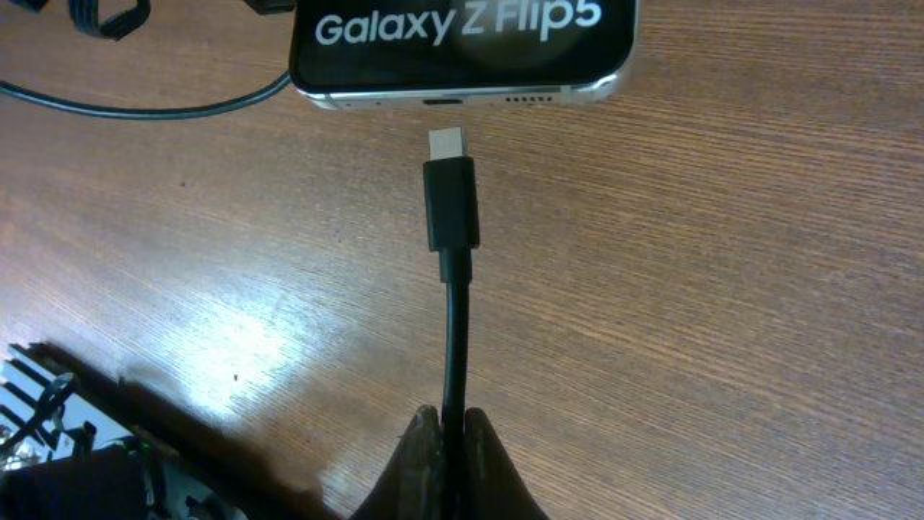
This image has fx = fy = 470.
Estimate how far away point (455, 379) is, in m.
0.094
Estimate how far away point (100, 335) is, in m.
0.370
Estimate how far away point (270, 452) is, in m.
0.289
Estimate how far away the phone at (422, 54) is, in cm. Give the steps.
Actual size ≈ 6.9 cm
Edges: (290, 54), (633, 54)
Apparent size = 633 - 290 = 343 px
Distance from the camera = focal length * actual size / apparent size = 470 * 6.9 / 343 = 9.5 cm
